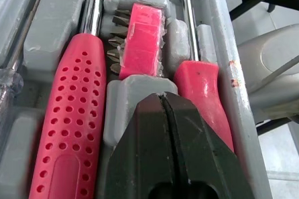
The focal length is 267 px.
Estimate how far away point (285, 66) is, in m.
0.235
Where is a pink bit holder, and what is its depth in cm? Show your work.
Pixel: (141, 42)
Endpoints: (125, 41), (162, 45)
Span in pixels = √((162 − 125)² + (45 − 41)²) = 37 px
Physical span ≈ 1.8 cm
Depth = focal length × physical span / span in pixels = 267 × 1.8 / 37 = 13.0 cm
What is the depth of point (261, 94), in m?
0.252
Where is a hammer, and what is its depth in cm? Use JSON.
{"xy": [72, 115], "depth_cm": 9.8}
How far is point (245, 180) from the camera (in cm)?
6.1
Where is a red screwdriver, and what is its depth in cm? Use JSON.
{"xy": [199, 90], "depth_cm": 11.4}
